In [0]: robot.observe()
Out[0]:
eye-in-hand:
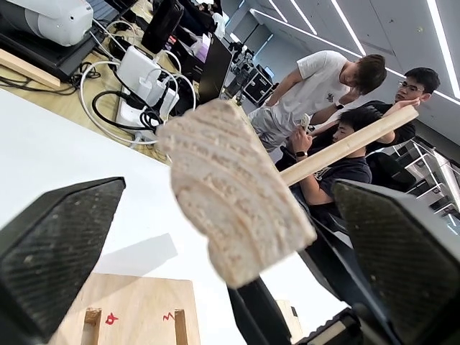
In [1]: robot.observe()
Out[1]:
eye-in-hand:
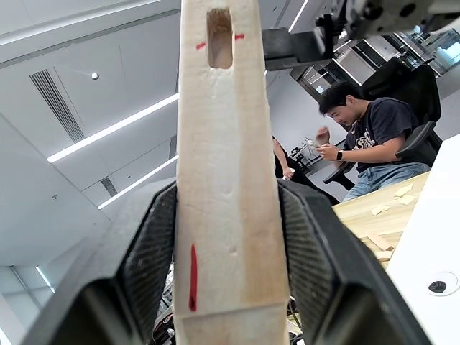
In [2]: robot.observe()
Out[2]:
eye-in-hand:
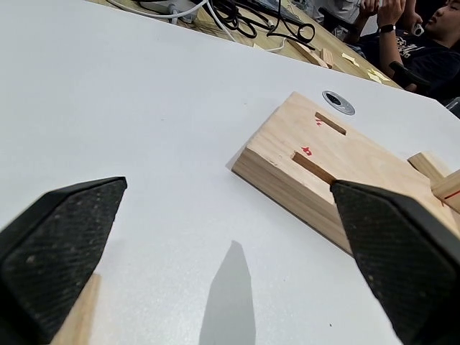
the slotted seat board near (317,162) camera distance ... 0.174m
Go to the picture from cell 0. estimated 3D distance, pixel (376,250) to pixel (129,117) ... 0.476m
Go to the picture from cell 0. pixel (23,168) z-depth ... 0.256m
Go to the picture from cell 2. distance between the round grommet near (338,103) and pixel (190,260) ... 0.356m
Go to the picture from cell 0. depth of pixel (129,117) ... 0.445m
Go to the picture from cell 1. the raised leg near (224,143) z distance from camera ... 0.084m
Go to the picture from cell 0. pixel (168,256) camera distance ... 0.311m
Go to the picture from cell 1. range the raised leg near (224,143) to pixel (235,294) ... 0.054m
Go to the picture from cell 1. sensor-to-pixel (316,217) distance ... 0.062m
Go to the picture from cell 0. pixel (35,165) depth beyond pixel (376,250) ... 0.202m
